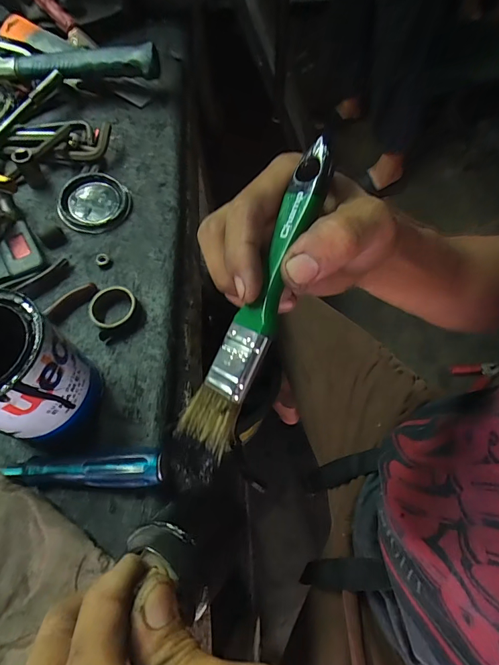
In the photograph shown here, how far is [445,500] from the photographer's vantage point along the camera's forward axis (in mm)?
317

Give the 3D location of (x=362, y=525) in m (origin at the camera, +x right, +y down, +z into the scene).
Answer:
(0.135, 0.230, 0.455)

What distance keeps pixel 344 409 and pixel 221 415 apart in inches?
17.06

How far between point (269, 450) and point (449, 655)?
829mm

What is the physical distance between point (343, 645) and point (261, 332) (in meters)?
0.45

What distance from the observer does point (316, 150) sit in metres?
0.19

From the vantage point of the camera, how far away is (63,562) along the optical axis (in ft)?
0.86

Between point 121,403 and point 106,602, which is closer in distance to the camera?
point 106,602

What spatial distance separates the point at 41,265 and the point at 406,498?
1.360ft

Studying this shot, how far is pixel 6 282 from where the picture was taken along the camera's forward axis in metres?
0.36

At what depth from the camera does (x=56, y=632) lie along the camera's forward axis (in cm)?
13.9

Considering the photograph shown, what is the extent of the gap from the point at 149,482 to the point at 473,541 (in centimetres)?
23.4

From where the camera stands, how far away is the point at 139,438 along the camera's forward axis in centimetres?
31.2

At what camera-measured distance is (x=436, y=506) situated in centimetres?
32.3

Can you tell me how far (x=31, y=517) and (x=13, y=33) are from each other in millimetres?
615

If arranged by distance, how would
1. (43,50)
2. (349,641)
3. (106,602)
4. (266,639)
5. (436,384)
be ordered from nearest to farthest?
(106,602)
(349,641)
(43,50)
(266,639)
(436,384)

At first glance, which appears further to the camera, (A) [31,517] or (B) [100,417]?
(B) [100,417]

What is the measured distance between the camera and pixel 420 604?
34.5 cm

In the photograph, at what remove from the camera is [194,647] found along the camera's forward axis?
14.4 centimetres

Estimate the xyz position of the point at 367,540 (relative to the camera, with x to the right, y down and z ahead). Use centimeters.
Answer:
(13.8, 24.3, 44.6)

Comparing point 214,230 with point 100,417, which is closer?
point 214,230

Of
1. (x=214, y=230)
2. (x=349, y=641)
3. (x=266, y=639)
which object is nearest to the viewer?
(x=214, y=230)

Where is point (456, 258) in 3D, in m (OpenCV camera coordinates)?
(0.169, -0.061, 0.312)
